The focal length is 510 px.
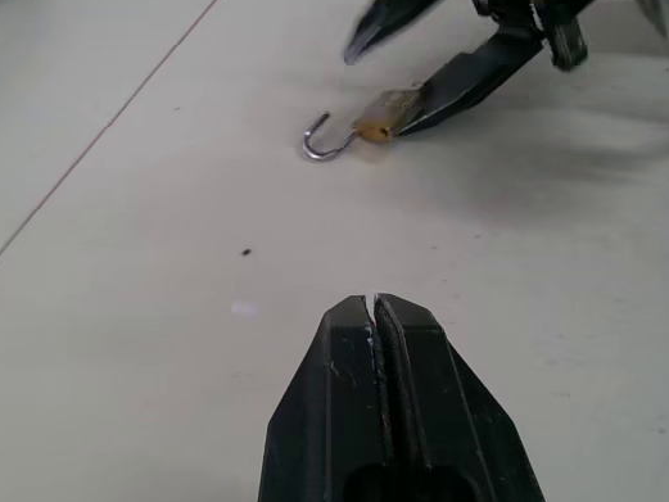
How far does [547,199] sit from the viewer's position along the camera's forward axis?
189 millimetres

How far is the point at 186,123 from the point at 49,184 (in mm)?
63

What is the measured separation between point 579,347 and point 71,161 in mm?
207

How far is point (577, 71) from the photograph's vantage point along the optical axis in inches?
9.06

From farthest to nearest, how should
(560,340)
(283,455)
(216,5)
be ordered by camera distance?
(216,5) > (560,340) > (283,455)

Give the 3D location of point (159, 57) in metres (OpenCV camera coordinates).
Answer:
(-0.090, -0.100, 0.262)

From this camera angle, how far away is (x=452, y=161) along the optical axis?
0.668 feet

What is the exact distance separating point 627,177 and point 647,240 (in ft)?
0.102

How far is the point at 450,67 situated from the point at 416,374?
18.3 centimetres

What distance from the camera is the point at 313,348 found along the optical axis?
0.075 metres

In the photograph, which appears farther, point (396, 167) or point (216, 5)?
point (216, 5)

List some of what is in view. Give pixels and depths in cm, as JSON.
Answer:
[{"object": "brass padlock", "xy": [378, 116], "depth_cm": 21.8}]

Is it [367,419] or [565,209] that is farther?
[565,209]

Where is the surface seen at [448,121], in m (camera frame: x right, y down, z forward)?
(0.048, -0.055, 0.217)

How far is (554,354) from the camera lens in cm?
15.0

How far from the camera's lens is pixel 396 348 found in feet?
0.240

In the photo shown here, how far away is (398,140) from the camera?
0.697 feet

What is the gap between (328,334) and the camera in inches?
3.01
